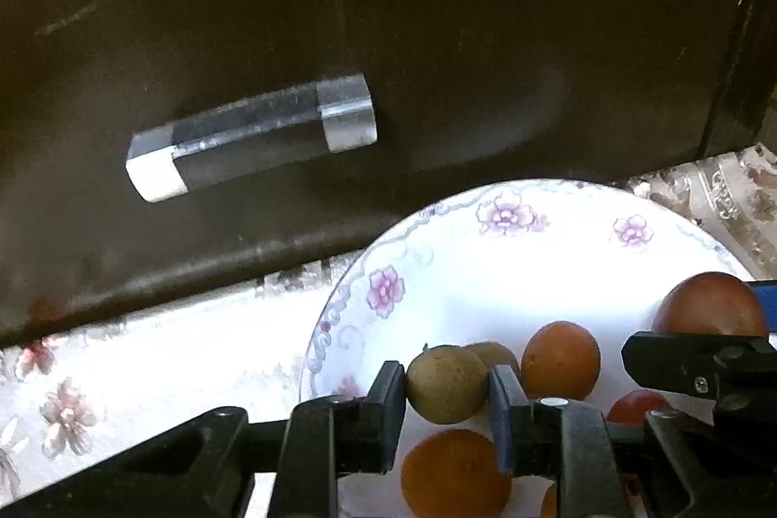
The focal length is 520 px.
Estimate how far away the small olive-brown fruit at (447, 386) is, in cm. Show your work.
Physical span ≈ 2.4 cm
Edges: (447, 345), (447, 425)
Apparent span = 425 - 345 = 80 px
Depth = focal length · physical span / apparent span = 520 · 2.4 / 80 = 15.6 cm
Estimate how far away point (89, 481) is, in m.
0.060
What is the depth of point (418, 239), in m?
0.214
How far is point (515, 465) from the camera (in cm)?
10.3
